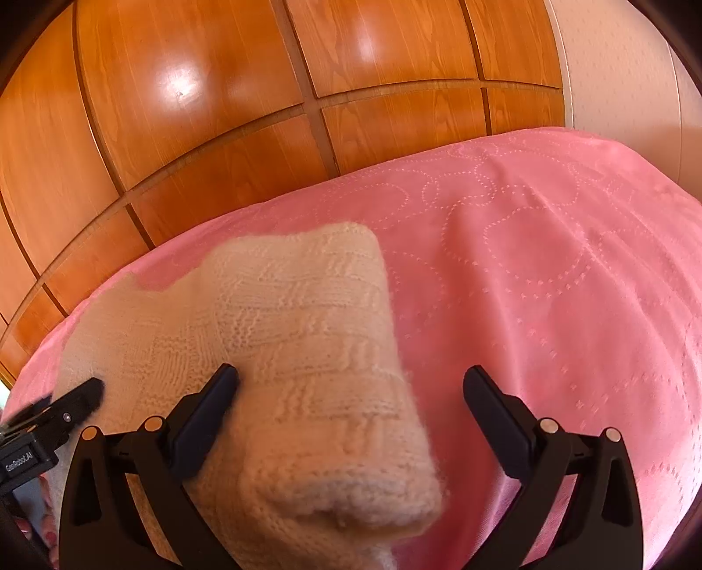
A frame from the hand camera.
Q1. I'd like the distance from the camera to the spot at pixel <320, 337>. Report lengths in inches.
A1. It's 4.0in away.

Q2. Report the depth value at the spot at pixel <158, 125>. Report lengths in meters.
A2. I'd say 0.314m.

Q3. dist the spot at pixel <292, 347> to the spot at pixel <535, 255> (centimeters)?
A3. roughly 19.2cm

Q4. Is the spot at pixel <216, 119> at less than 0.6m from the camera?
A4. Yes

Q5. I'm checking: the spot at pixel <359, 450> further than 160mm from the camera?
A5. No

